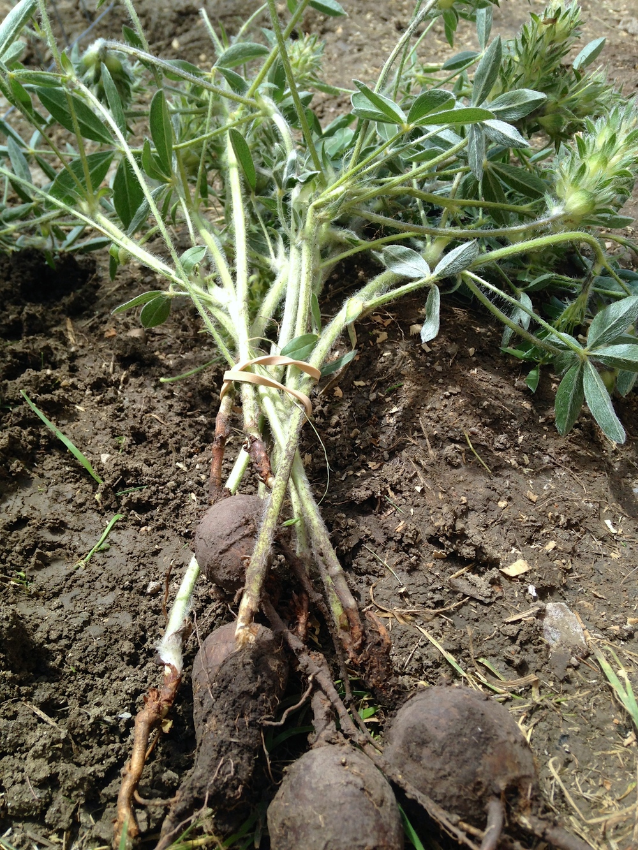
**Give me the depth of the pale green stem at (182, 73).**
About 13.2 inches.

**Give me the depth of the rubber band at (270, 381).**
About 12.2 inches.

**Give me the depth of the green grass sprout at (64, 439).**
About 14.9 inches.

**Give me the depth of the dark brown tuber at (460, 752).**
About 10.0 inches.

**Give me the depth of the round tuber at (209, 671).**
About 11.1 inches.

